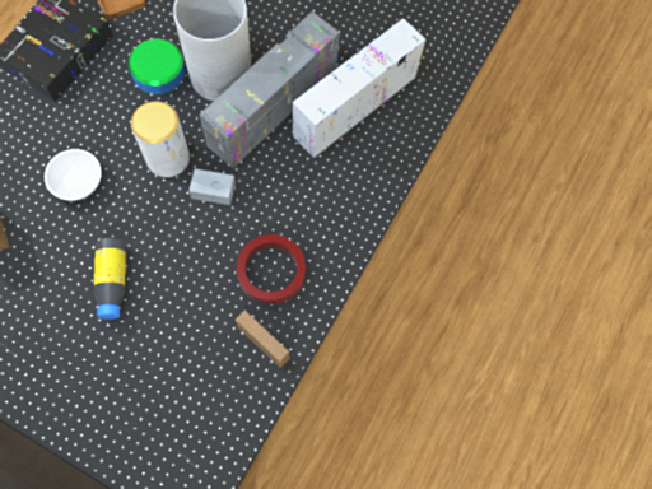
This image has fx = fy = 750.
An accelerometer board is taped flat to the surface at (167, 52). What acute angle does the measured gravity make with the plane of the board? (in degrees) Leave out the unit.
89

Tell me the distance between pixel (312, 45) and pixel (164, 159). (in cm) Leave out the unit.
27.9

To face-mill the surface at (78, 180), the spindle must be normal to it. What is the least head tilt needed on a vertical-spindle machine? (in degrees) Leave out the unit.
0

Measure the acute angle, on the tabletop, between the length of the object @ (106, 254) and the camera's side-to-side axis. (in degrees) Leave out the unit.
86

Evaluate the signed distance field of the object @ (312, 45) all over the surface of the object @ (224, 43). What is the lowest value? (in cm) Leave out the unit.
2.4

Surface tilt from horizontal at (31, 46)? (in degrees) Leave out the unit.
0

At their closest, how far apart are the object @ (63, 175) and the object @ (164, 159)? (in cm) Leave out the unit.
6.7

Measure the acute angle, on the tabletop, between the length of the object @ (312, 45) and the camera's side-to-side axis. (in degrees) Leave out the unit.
48

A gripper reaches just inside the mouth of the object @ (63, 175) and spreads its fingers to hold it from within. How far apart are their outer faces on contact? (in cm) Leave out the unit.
7.7

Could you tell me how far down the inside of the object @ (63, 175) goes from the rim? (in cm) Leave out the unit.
2.6

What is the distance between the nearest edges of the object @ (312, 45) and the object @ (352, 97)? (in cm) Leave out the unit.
3.1

